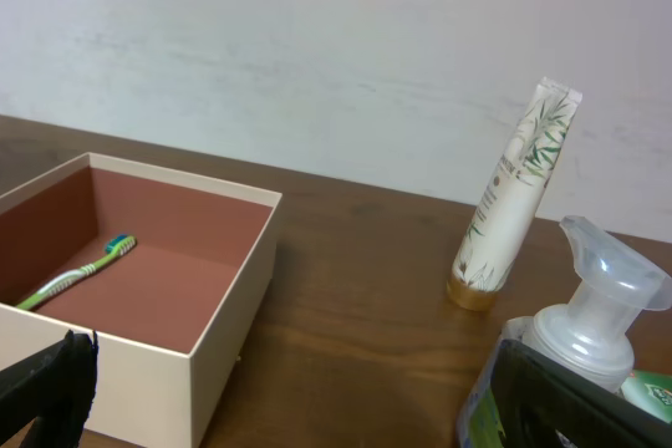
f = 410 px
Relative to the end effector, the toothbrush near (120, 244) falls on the left.
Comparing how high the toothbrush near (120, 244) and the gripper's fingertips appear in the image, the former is higher.
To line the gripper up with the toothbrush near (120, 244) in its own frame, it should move 16.9cm to the left and 11.0cm down.
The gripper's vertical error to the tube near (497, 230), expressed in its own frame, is 7.5cm down.
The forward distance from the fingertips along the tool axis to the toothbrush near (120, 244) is 27.3cm.
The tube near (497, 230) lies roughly 29.6cm from the fingertips.
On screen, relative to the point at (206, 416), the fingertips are higher.
